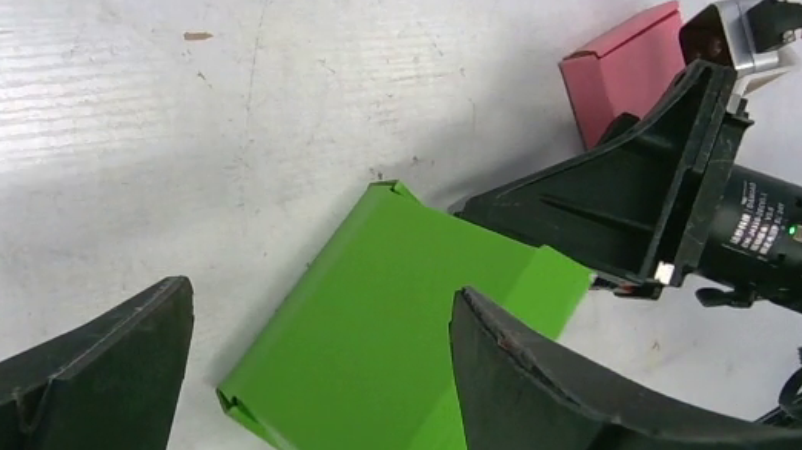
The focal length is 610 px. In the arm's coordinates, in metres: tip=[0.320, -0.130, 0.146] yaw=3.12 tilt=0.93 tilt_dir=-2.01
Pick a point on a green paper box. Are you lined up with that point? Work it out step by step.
Green paper box: pixel (344, 384)
Going straight down, the gripper lands at: (187, 245)
Gap right in the picture ≈ 0.045 m
Gap up in the picture ≈ -0.051 m
Picture right, in the arm's axes = (cos(yaw), sin(yaw)) = (cos(3.12), sin(3.12)) = (-1.000, 0.022)
Picture up, in the arm's axes = (-sin(yaw), cos(yaw)) = (-0.022, -1.000)
Move = gap right · picture right + gap up · picture up = 0.045 · (-1.000, 0.022) + (-0.051) · (-0.022, -1.000) = (-0.044, 0.052) m
Target = tip + move = (0.320, -0.130) + (-0.044, 0.052) = (0.276, -0.078) m
Distance to move = √((-0.044)² + 0.052²) = 0.068 m
Lined up (within 0.02 m)? 0.068 ≥ 0.02, so no
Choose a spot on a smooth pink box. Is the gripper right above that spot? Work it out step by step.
Smooth pink box: pixel (621, 74)
Going straight down, the gripper lands at: (187, 245)
Gap right in the picture ≈ 0.247 m
Gap up in the picture ≈ 0.093 m
Picture right, in the arm's axes = (cos(yaw), sin(yaw)) = (cos(3.12), sin(3.12)) = (-1.000, 0.022)
Picture up, in the arm's axes = (-sin(yaw), cos(yaw)) = (-0.022, -1.000)
Move = gap right · picture right + gap up · picture up = 0.247 · (-1.000, 0.022) + 0.093 · (-0.022, -1.000) = (-0.249, -0.088) m
Target = tip + move = (0.320, -0.130) + (-0.249, -0.088) = (0.071, -0.218) m
Distance to move = √((-0.249)² + (-0.088)²) = 0.264 m
Lined up (within 0.02 m)? 0.264 ≥ 0.02, so no
